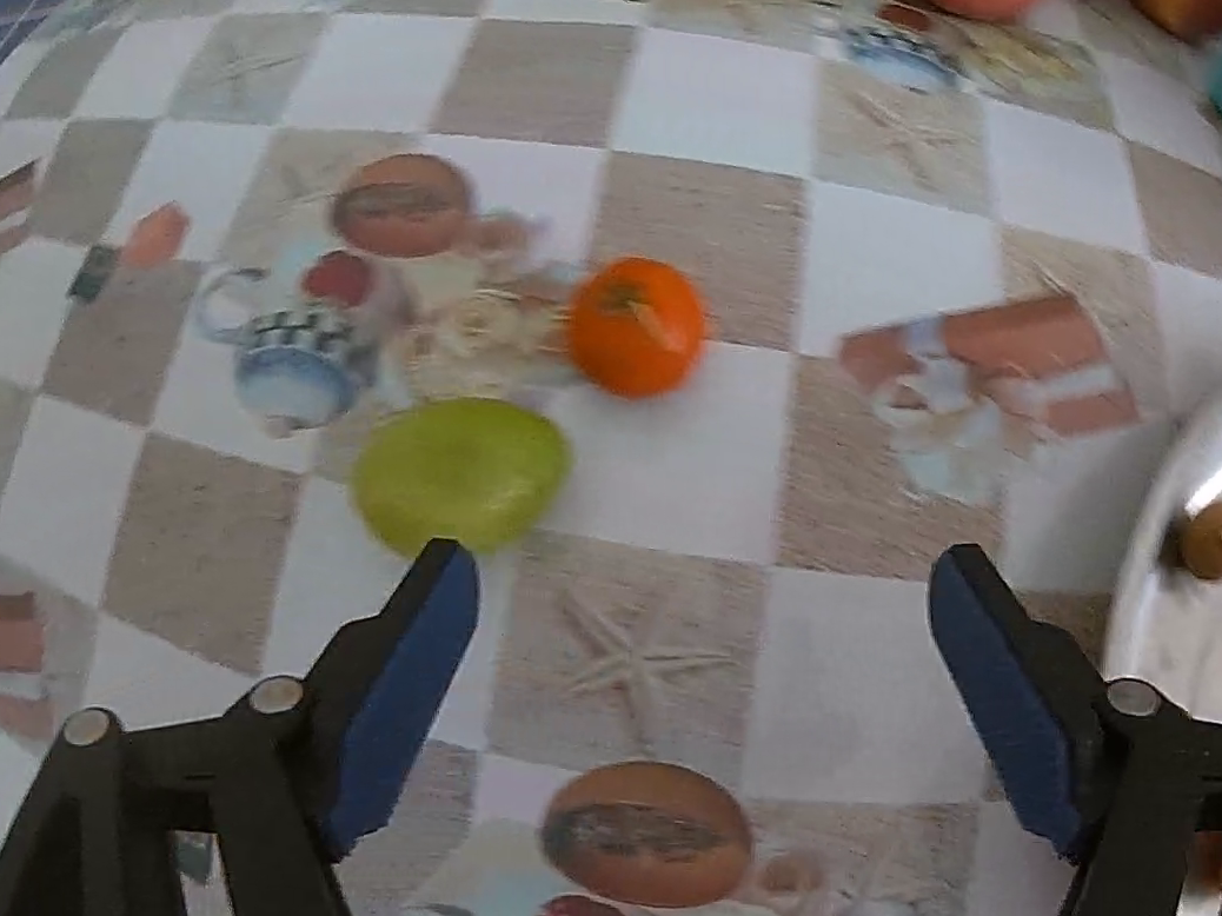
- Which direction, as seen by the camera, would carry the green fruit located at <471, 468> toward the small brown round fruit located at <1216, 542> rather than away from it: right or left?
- Right.
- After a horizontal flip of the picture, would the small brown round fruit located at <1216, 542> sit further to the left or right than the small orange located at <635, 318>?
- Left.
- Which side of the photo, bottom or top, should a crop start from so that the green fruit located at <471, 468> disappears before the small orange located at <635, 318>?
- Bottom.
